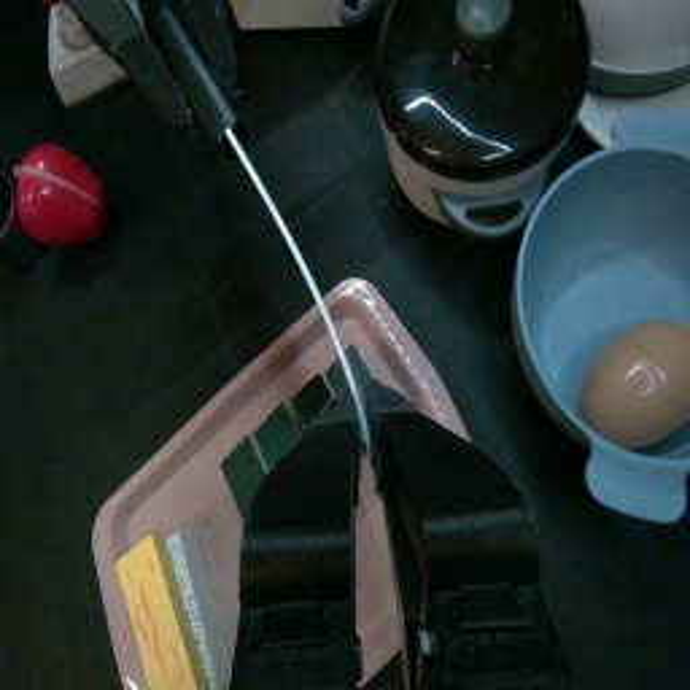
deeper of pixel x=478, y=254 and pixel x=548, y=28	pixel x=478, y=254
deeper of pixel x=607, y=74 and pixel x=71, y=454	pixel x=71, y=454
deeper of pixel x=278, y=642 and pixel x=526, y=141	pixel x=526, y=141
